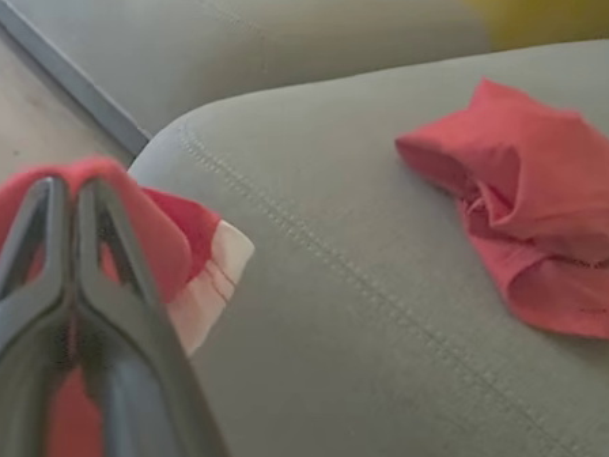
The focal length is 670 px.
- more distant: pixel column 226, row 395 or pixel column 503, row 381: pixel column 226, row 395
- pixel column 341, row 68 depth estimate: 91.9 centimetres
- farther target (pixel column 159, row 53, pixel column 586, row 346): pixel column 159, row 53
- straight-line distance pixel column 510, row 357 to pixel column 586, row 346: 4.5 centimetres
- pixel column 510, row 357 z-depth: 45.0 centimetres
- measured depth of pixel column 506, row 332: 45.9 centimetres
